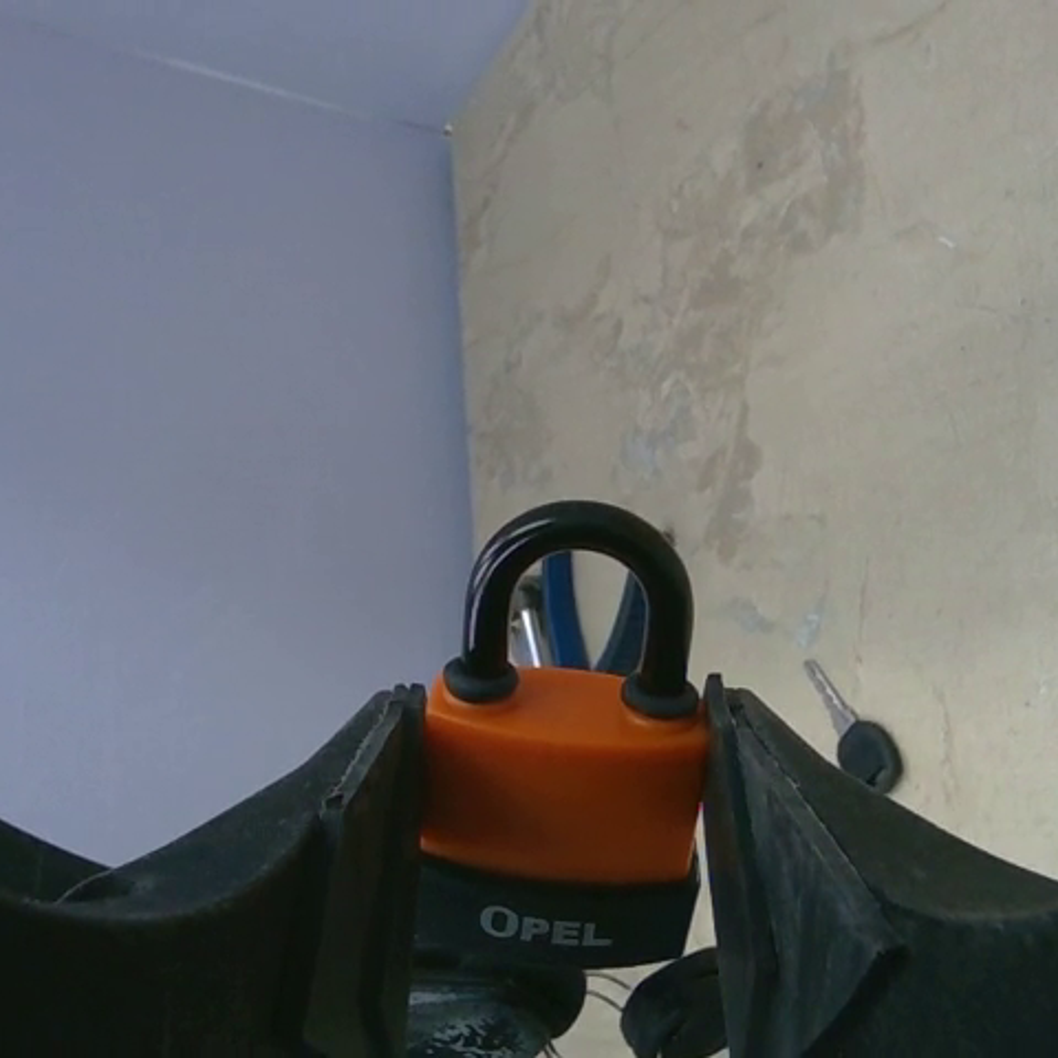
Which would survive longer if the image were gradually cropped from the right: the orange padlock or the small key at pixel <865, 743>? the orange padlock
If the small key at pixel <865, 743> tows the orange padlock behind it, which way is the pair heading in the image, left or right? right
